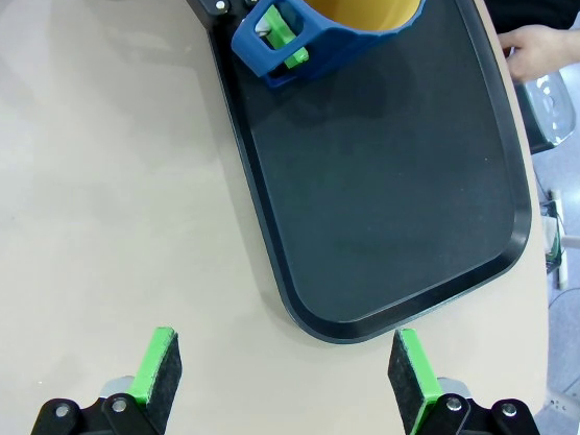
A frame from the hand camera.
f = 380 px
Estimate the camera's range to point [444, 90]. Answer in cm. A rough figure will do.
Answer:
Roughly 31 cm
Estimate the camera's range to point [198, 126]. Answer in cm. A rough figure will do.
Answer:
Roughly 26 cm
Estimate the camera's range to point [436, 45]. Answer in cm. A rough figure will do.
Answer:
Roughly 31 cm
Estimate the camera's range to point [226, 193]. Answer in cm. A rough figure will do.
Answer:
Roughly 27 cm
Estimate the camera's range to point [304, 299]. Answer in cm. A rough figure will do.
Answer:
Roughly 28 cm
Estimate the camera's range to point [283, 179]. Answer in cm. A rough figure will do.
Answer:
Roughly 27 cm
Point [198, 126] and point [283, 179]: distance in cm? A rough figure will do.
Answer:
Roughly 7 cm
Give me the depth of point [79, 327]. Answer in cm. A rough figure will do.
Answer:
Roughly 24 cm
